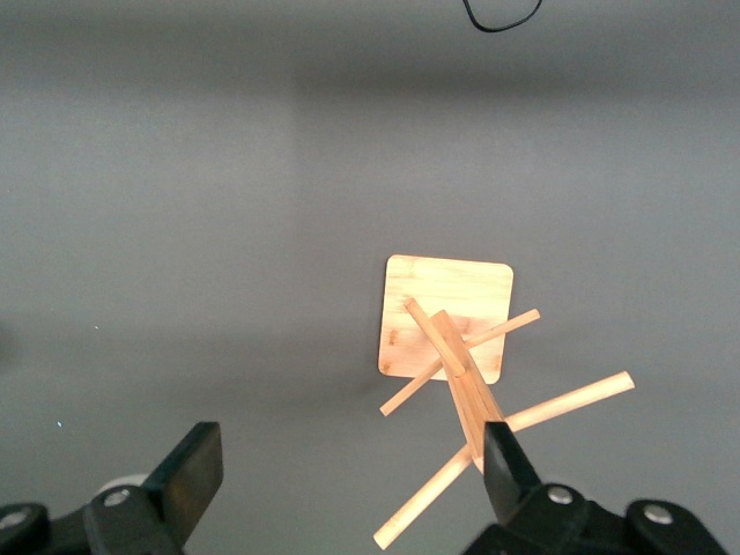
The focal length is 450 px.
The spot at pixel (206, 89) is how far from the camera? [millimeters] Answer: About 563 millimeters from the camera.
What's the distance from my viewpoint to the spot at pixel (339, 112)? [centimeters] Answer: Depth: 56 centimeters.
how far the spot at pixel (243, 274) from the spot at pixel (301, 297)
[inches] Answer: Straight line: 3 inches.
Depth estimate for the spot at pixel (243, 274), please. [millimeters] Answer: The camera is 595 millimeters from the spot at pixel (243, 274).
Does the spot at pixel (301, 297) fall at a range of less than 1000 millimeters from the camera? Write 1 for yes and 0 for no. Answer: 1
